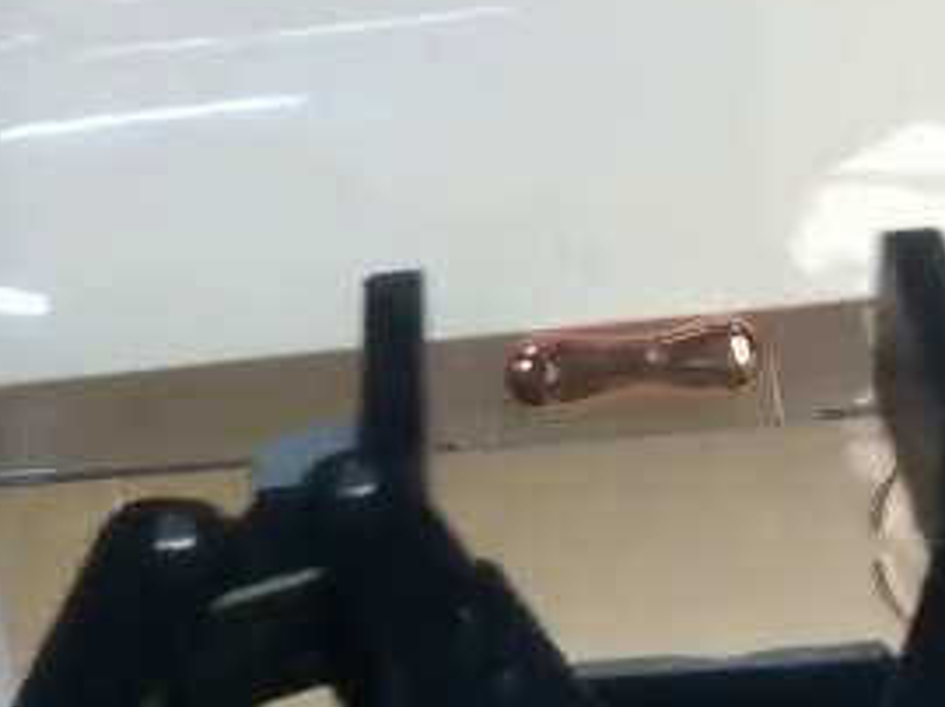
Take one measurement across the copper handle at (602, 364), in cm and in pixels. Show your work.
Real size ≈ 4.5 cm
Opposite edges: (504, 373), (762, 350)
Size in pixels = sqrt((762 - 504)^2 + (373 - 350)^2) = 259 px
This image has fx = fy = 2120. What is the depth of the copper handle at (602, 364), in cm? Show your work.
Depth = focal length * real size / size in pixels = 2120 * 4.5 / 259 = 36.8 cm
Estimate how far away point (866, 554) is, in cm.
59.8
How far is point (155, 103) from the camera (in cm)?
38.8
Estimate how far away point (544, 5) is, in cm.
37.9
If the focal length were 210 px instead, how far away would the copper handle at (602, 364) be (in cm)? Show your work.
Depth = focal length * real size / size in pixels = 210 * 4.5 / 259 = 3.6 cm
